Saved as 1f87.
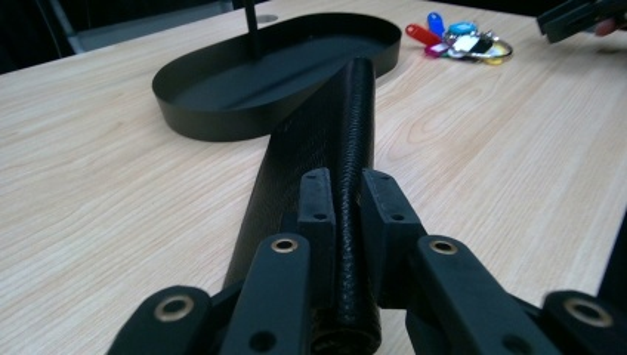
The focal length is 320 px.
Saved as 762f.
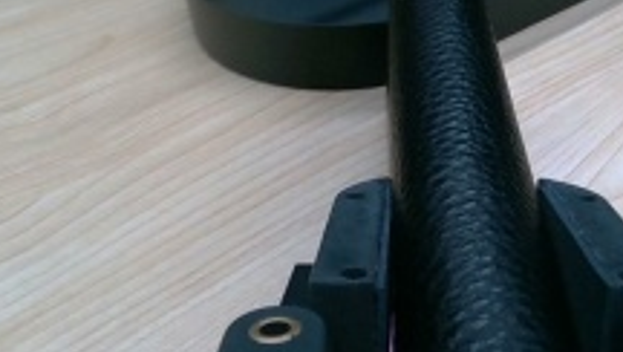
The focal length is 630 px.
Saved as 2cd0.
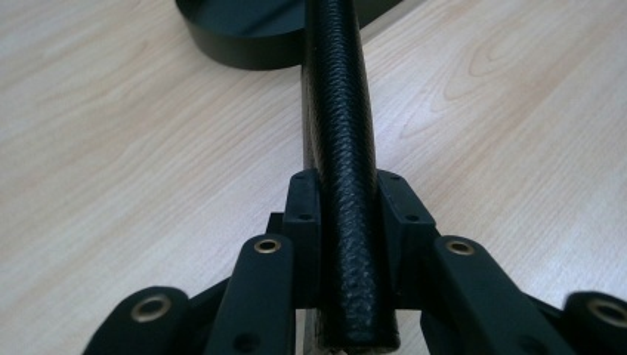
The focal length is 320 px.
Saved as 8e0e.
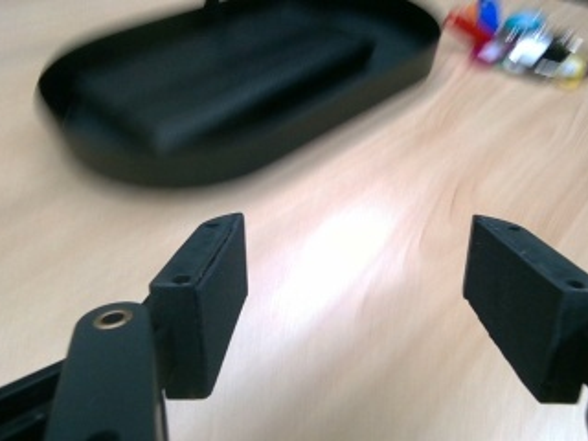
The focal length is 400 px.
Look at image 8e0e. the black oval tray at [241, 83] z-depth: 255 millimetres
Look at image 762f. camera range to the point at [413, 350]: 78 millimetres
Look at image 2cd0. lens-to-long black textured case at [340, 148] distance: 101 millimetres
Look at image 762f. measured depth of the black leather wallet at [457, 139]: 106 millimetres
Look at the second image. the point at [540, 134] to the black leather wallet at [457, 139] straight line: 142 millimetres
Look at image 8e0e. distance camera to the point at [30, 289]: 175 millimetres
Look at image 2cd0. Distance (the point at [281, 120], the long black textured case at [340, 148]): 129 millimetres
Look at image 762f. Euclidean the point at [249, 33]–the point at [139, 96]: 54 millimetres
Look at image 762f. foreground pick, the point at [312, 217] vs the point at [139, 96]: The point at [312, 217]
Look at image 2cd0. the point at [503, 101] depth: 215 millimetres
